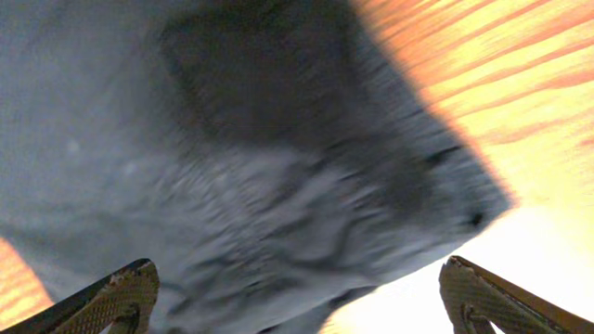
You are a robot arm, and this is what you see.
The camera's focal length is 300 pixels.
<question>Please tell me the depth of the spot at pixel (22, 235) as seen from the camera. (in centimetres) Roughly is fine. Tell me briefly.</question>
<answer>The distance between the lens and the spot at pixel (22, 235) is 23 centimetres.</answer>
<question>What's the range from the camera to the spot at pixel (239, 176)? (in centimetres) Roughly is fine. Tell me briefly.</question>
<answer>The camera sees the spot at pixel (239, 176) at a depth of 19 centimetres.</answer>
<question>For this image, is the camera closer to the spot at pixel (500, 100) or not, when compared with the spot at pixel (270, 302)? Return a boolean.</question>
<answer>true</answer>
<question>Estimate depth: the spot at pixel (523, 96). (in centimetres) Roughly is fine. Tell me briefly.</question>
<answer>The depth of the spot at pixel (523, 96) is 16 centimetres.</answer>
<question>i need the depth for the spot at pixel (266, 187)
(in centimetres) Roughly is fine. Tell me briefly.</question>
<answer>The distance between the lens and the spot at pixel (266, 187) is 19 centimetres.</answer>
